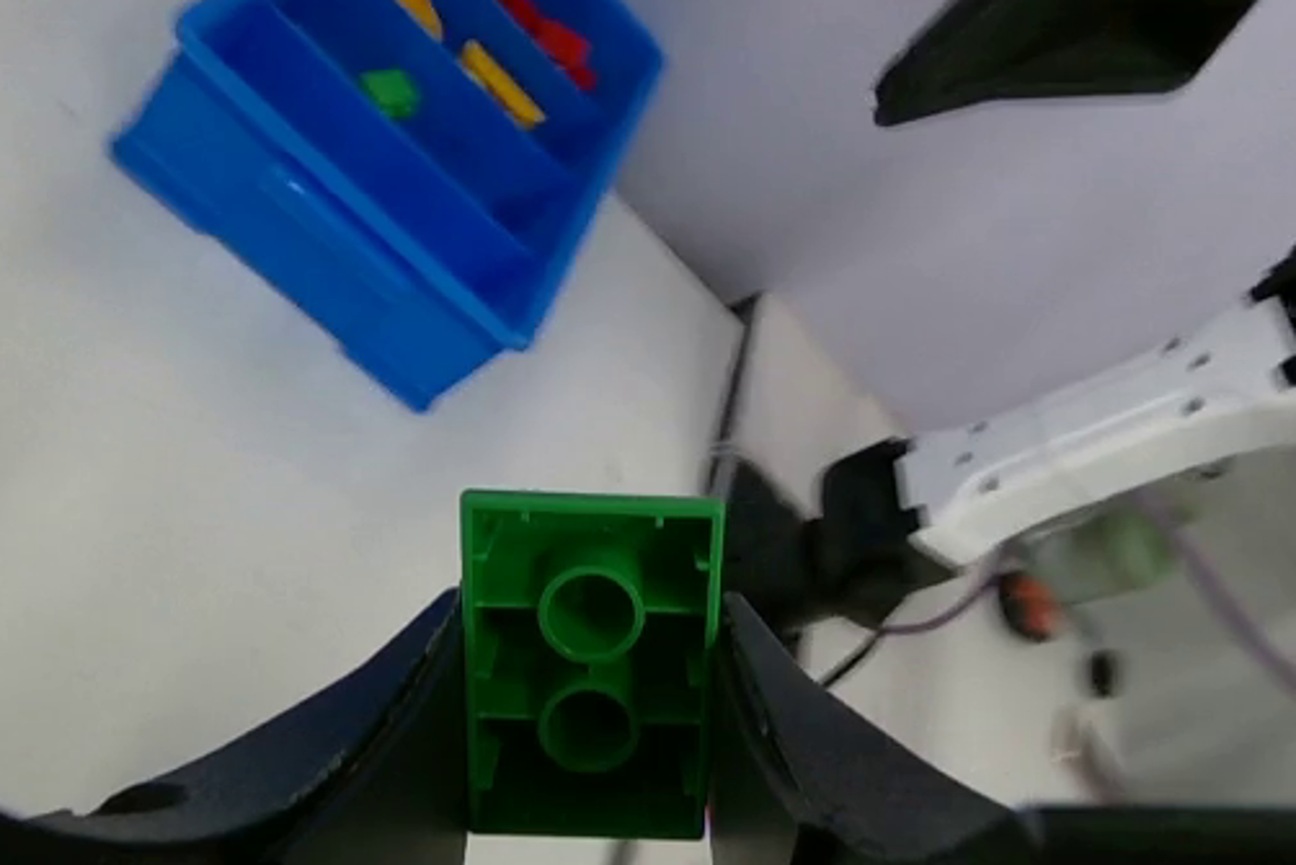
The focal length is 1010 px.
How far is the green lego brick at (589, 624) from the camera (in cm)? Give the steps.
Real span ≈ 4.5 cm
Edges: (582, 834), (594, 493)
Apparent span = √((594 − 582)² + (834 − 493)²) = 341 px
Depth = focal length × real span / apparent span = 1010 × 4.5 / 341 = 13.3 cm
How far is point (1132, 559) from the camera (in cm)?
98.7
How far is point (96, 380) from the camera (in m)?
0.407
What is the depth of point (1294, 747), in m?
1.043
